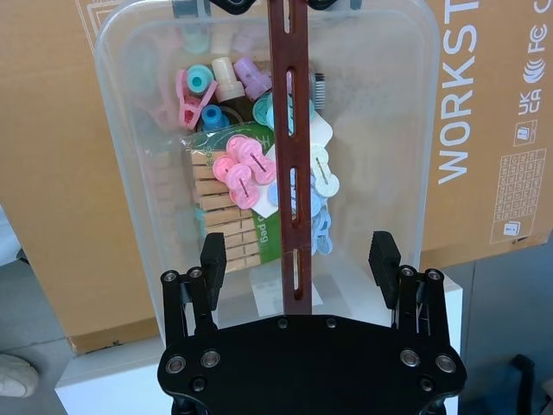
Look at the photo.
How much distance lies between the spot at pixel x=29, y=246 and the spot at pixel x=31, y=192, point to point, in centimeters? 6.0 centimeters
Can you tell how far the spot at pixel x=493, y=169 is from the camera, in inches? 16.2 inches
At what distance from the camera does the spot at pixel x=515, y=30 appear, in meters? 0.358 meters
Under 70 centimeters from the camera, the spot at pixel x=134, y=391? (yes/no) yes
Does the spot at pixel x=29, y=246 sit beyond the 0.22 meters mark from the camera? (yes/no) yes
